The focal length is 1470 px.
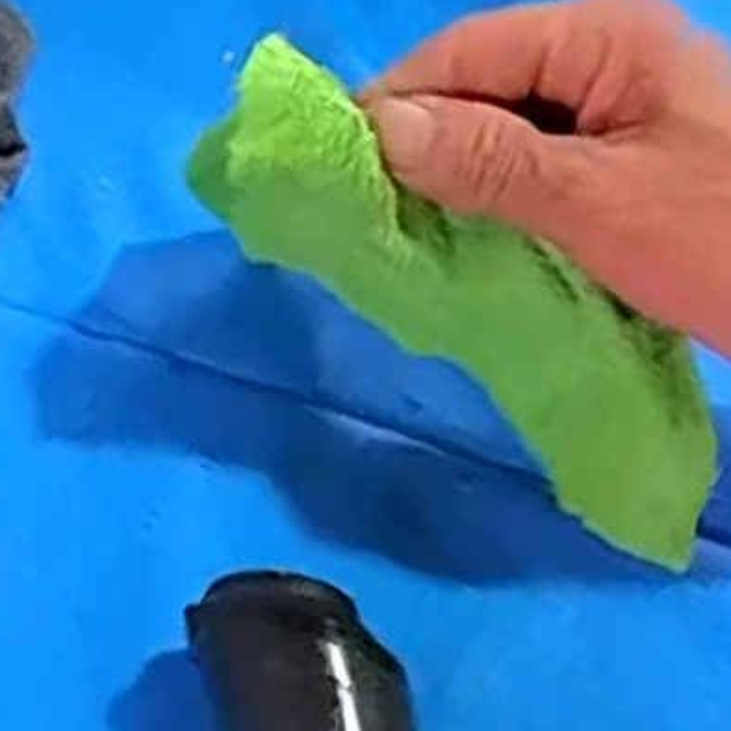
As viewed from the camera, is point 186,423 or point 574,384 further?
point 186,423

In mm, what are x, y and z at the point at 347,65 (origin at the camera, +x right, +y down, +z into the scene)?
(-5, -93, 457)

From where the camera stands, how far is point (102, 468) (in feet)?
1.254

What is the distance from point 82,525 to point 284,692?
8.6cm

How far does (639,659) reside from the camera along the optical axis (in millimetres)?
358

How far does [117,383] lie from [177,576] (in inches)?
2.27

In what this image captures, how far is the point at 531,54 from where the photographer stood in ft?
1.067

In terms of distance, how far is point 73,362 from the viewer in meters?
0.397

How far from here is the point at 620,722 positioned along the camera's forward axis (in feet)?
1.155

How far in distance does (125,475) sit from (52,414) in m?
0.027

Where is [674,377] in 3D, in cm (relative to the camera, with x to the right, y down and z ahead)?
(7.3, 0.3, 34.4)

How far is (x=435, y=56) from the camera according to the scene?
33.1 cm

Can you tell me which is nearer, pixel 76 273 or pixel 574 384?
pixel 574 384

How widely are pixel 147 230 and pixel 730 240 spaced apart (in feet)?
0.598

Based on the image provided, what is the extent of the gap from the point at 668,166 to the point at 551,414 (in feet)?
0.257

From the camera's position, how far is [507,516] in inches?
14.73

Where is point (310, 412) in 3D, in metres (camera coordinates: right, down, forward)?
(-0.014, 0.012, 0.390)

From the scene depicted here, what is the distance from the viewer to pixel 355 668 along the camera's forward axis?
12.40 inches

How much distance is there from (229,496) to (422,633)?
0.200 feet

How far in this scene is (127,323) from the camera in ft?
1.326
